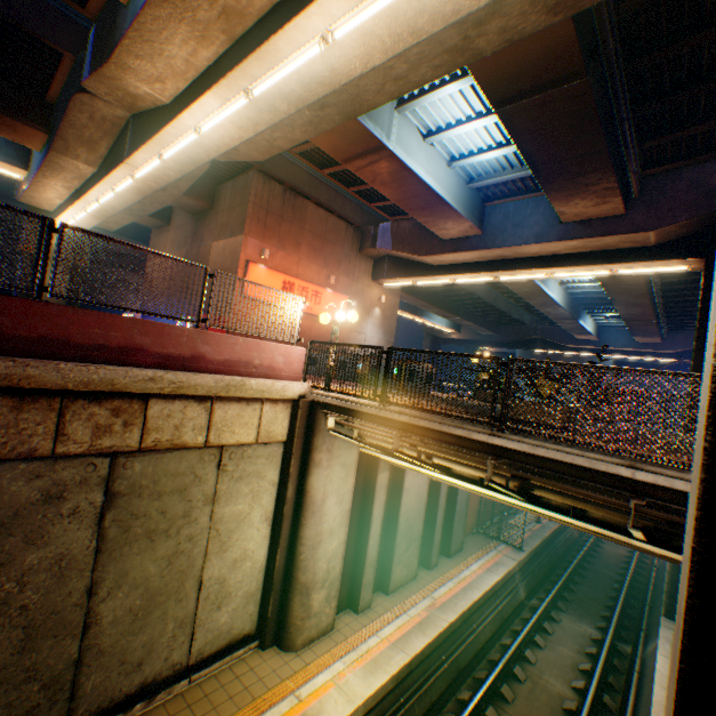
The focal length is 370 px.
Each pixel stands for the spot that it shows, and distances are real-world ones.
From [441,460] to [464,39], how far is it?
8071 millimetres

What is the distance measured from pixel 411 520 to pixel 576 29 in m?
13.0

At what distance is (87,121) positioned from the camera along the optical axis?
12.1 m

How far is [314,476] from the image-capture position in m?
8.80

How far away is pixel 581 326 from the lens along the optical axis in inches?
1368

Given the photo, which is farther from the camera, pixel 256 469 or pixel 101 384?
pixel 256 469

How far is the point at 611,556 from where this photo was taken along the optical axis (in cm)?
1975

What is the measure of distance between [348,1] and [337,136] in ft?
19.4

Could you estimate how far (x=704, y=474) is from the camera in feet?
7.39

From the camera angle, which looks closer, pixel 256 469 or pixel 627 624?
pixel 256 469

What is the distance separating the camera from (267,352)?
8.52 m

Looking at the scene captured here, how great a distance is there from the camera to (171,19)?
7105mm

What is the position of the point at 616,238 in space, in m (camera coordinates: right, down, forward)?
(9.65, -4.48, 13.63)

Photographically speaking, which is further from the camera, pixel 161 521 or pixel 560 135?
pixel 560 135

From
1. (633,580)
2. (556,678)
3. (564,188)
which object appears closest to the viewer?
(556,678)

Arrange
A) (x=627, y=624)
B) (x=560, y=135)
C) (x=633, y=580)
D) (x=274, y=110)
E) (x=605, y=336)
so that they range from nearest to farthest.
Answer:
1. (x=274, y=110)
2. (x=560, y=135)
3. (x=627, y=624)
4. (x=633, y=580)
5. (x=605, y=336)

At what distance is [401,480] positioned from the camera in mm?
11562

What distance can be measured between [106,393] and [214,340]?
6.97ft

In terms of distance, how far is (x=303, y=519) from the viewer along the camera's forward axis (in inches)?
346

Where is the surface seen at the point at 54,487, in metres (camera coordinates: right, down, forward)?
(-4.70, 2.00, 5.67)

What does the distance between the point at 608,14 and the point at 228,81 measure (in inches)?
317

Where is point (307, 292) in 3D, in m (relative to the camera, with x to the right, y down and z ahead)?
(-2.64, -3.41, 19.16)

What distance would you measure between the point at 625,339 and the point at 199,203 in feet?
139
